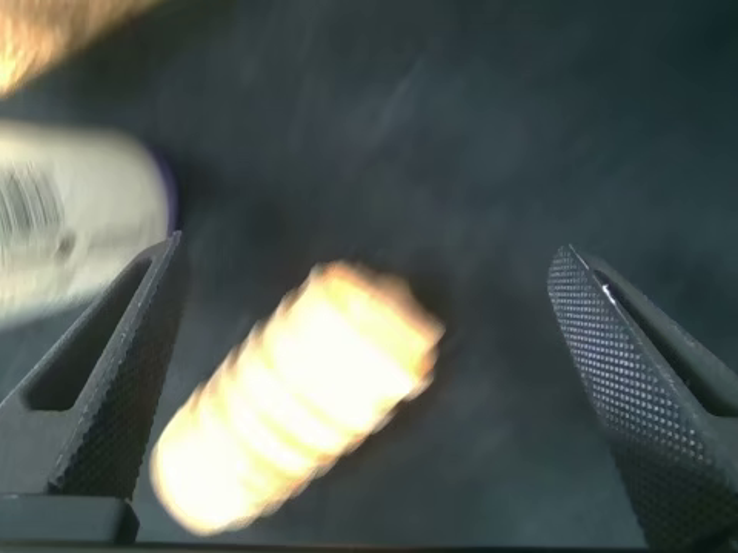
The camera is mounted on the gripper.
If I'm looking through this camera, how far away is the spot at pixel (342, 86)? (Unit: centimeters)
19.2 cm
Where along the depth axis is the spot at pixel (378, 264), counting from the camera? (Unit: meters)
0.207 m
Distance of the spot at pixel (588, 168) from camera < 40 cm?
Yep
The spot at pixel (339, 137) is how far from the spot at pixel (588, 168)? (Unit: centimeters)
9.2 cm
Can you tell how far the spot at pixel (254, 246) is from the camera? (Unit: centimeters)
21.6 cm
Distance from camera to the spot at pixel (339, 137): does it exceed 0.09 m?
Yep
